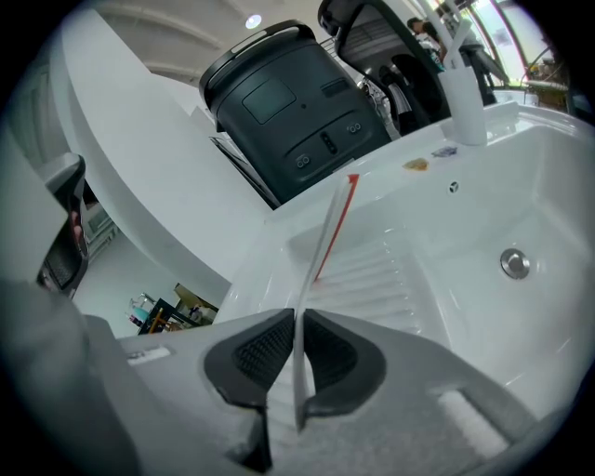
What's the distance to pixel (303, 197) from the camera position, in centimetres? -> 28.4
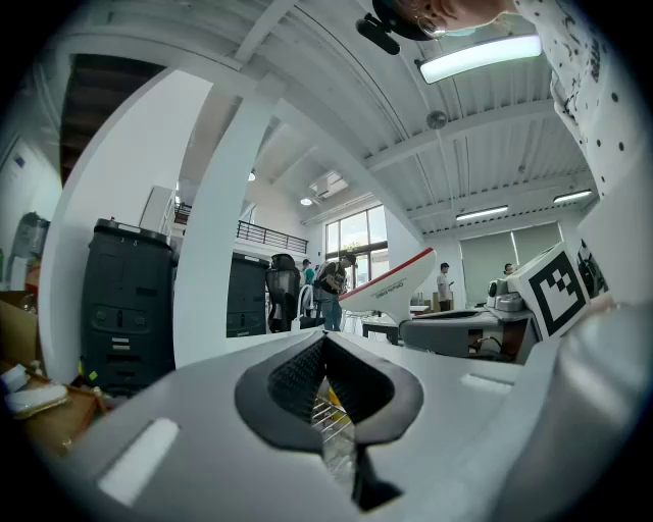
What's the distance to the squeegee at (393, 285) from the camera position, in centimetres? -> 18.3
